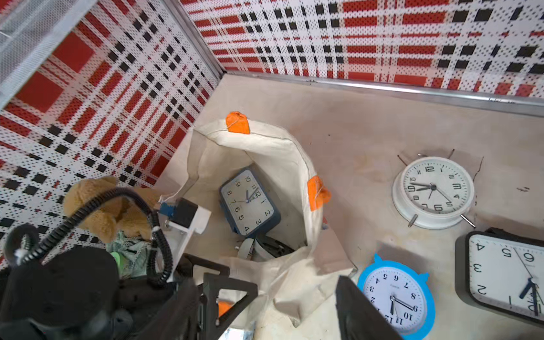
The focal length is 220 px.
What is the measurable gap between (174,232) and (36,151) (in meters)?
0.50

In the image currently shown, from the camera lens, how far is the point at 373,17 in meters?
0.46

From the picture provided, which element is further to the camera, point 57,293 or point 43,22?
point 43,22

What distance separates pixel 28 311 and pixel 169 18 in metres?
0.76

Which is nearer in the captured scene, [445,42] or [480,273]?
[480,273]

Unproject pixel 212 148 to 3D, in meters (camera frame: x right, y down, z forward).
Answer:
(-0.108, -0.036, 0.386)

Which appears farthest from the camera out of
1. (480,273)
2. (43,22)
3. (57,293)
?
(43,22)

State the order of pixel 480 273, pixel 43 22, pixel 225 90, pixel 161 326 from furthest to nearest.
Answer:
pixel 225 90 → pixel 43 22 → pixel 480 273 → pixel 161 326

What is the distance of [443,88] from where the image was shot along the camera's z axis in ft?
1.70

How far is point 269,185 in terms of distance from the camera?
51.9 centimetres

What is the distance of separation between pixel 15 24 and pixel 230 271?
0.60 meters

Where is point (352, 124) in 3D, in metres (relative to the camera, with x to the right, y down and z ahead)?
(0.193, -0.102, 0.534)

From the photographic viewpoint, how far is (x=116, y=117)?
1.993ft

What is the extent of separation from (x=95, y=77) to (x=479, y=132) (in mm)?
878

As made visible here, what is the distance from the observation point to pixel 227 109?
72.2cm

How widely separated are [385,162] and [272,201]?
252 mm

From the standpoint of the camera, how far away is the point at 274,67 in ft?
2.38

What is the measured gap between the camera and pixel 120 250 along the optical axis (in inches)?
22.44

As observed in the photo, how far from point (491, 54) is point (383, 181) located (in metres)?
0.30

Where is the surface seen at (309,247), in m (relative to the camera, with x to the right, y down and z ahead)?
(0.045, 0.088, 0.268)

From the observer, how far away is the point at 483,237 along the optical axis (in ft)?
1.11

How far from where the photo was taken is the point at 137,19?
1.928 ft

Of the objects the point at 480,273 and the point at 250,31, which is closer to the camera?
the point at 480,273
